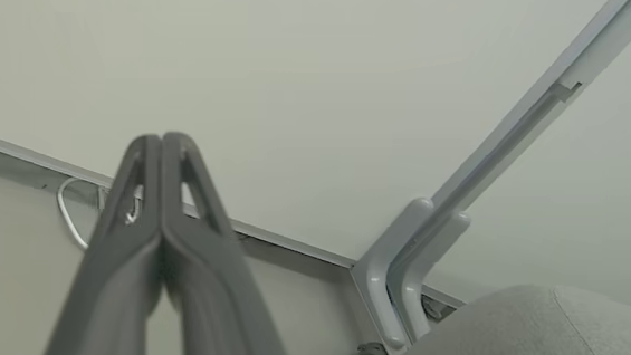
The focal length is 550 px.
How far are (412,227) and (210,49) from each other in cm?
47.0

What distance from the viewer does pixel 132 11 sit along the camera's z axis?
63.8 centimetres

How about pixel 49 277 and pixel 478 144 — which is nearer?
pixel 49 277

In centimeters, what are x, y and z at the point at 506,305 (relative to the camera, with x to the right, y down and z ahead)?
(20.9, 14.1, 70.5)

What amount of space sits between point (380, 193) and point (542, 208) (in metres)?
0.288

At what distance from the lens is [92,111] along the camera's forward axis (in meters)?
0.708

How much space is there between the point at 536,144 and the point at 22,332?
0.785 metres

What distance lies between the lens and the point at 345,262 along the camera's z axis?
1.012 metres

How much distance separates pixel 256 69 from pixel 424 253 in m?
0.476

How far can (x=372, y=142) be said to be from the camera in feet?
2.817

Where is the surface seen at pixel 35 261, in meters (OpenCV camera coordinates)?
(-0.372, 0.119, 0.689)

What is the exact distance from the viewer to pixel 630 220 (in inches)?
43.15

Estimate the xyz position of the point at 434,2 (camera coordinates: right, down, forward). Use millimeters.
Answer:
(152, -227, 740)

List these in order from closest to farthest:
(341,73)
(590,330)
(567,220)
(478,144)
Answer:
(590,330) < (341,73) < (478,144) < (567,220)

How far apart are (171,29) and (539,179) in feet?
2.113

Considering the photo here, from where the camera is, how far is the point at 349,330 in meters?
0.985

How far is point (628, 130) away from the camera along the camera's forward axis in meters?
0.960

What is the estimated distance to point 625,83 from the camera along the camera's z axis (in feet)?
2.951

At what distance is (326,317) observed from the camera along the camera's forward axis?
976 mm

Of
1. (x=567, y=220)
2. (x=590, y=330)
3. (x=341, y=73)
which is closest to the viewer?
(x=590, y=330)

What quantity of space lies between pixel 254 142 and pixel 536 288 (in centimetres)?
38.7

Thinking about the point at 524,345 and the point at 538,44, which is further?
the point at 538,44

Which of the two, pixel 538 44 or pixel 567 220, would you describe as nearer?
pixel 538 44
